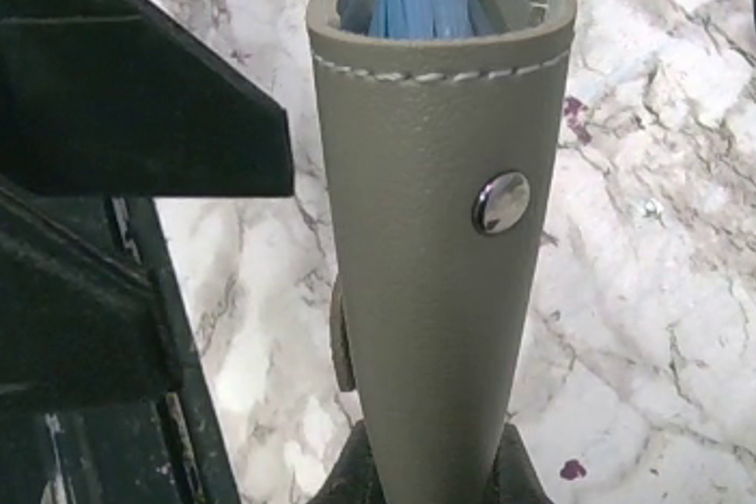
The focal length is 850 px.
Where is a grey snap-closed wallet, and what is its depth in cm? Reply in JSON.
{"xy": [431, 126], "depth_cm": 7.3}
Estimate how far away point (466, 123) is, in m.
0.07
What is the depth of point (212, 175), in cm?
14.8
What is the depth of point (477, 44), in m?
0.07
